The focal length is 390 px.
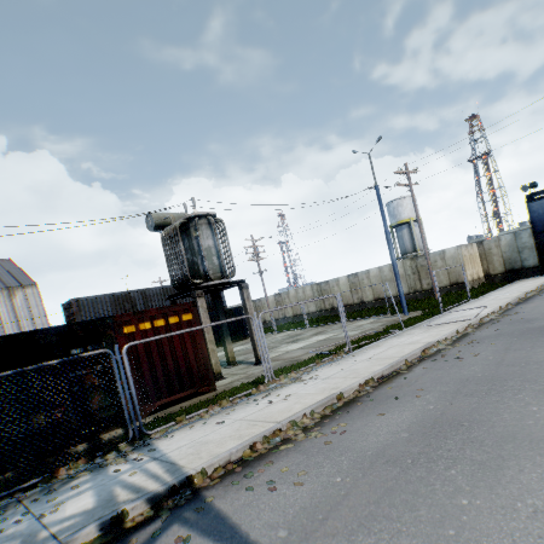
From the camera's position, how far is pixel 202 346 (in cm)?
1267

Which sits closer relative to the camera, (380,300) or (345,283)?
(380,300)

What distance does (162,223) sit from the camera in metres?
17.8

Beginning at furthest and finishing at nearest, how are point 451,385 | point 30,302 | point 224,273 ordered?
point 30,302
point 224,273
point 451,385

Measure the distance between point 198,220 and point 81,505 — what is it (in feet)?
37.4

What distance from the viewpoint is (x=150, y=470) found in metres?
6.63

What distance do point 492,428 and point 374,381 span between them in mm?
4231

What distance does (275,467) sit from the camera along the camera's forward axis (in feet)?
19.2

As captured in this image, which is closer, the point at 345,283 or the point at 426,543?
the point at 426,543

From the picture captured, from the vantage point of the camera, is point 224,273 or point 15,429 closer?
point 15,429

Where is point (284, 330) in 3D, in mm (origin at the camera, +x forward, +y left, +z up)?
(31071, -1163, -4871)

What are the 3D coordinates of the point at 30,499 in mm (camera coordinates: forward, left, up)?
(6783, 4020, -3882)

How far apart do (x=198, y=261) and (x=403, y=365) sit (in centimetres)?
908

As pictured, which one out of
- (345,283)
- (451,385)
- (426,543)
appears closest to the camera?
(426,543)

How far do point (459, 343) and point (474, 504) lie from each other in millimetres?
8615

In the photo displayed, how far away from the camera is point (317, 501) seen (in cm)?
450

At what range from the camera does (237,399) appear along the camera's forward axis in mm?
10024

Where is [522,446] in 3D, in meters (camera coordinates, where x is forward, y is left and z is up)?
(4.39, -3.17, -2.22)

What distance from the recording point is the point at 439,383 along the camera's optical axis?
25.7 ft

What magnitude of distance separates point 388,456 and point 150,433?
18.2 ft

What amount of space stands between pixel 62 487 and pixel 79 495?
2.71 ft

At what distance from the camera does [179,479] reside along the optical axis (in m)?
5.90

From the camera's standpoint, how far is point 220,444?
7.06m
